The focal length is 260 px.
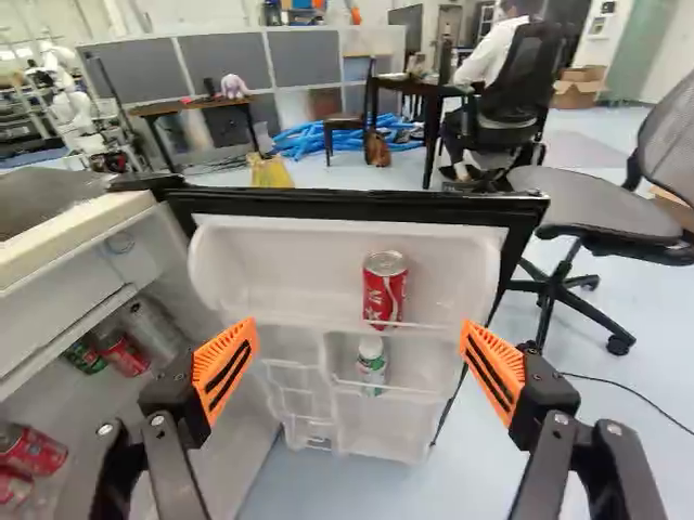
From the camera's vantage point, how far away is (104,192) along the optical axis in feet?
1.07

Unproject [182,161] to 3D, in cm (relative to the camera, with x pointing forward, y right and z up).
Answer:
(289.1, -197.4, 122.5)

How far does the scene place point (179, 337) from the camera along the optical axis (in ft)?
1.89

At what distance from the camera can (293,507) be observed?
0.67 metres

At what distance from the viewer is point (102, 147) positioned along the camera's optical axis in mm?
2157

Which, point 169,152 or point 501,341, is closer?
point 501,341

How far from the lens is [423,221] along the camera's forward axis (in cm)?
29.1

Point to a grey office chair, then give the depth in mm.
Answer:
[602,203], 808 mm

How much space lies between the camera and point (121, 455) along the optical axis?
9.9cm

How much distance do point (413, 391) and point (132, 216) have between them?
1.589 ft

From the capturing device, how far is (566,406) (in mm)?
113

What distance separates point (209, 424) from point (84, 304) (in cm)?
39.4

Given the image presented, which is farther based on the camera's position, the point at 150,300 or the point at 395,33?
the point at 395,33

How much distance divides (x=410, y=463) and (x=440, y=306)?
61.3 cm

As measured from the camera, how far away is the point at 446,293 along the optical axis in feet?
1.12

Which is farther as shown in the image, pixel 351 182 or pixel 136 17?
pixel 136 17

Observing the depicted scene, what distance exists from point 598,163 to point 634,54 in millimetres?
3805

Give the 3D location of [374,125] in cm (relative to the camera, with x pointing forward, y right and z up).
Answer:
(273.7, 17.8, 154.3)
